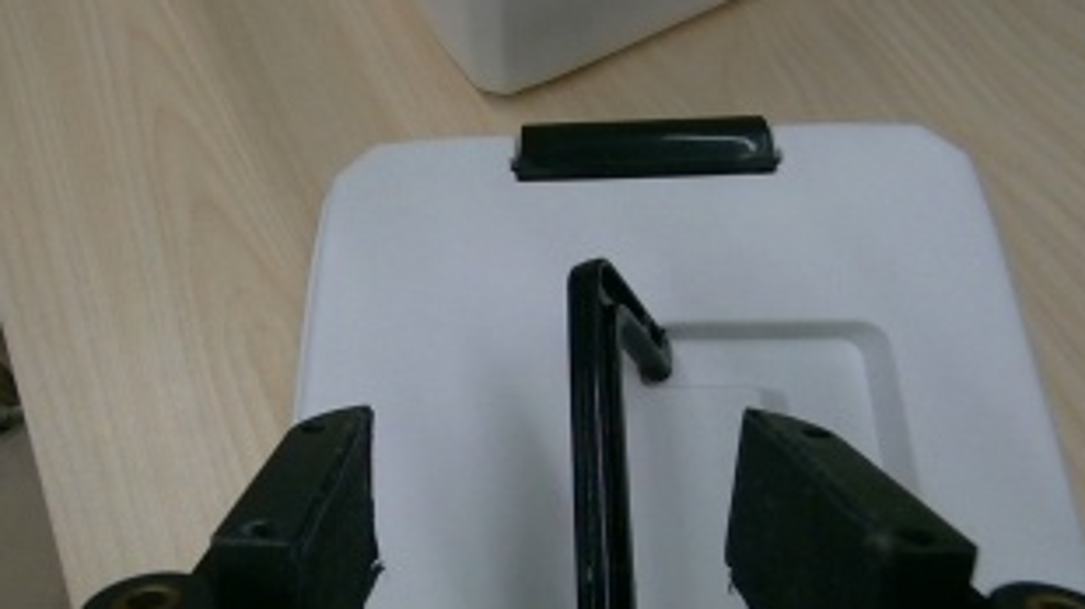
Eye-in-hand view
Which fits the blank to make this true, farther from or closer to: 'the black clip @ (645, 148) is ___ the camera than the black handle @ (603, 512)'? farther from
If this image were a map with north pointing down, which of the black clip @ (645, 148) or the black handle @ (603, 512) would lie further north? the black handle
